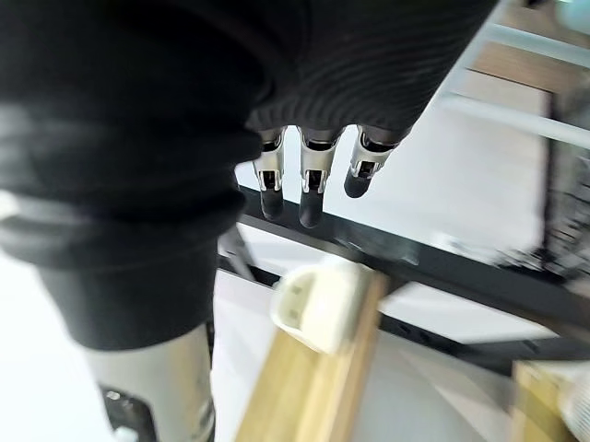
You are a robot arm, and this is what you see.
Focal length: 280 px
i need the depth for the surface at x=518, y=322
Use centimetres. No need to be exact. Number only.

22

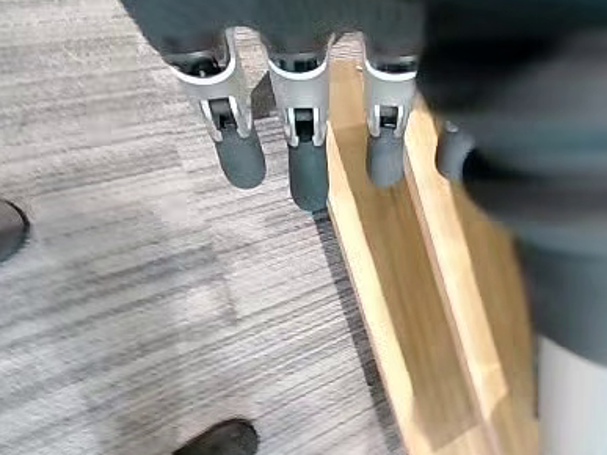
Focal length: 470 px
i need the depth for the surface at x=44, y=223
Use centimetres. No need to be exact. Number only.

51

